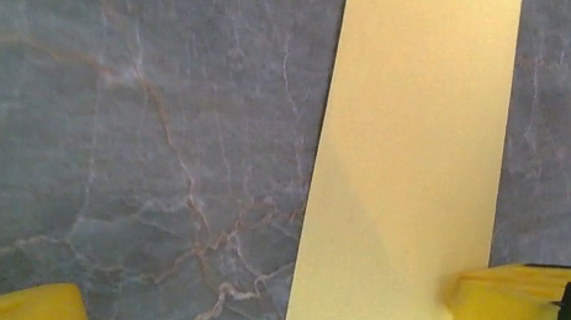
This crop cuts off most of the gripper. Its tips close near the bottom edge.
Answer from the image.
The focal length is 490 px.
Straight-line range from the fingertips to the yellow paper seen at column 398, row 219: 3.7 in.
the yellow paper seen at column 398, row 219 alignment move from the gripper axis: Right: 1.2 in / down: 1.5 in.
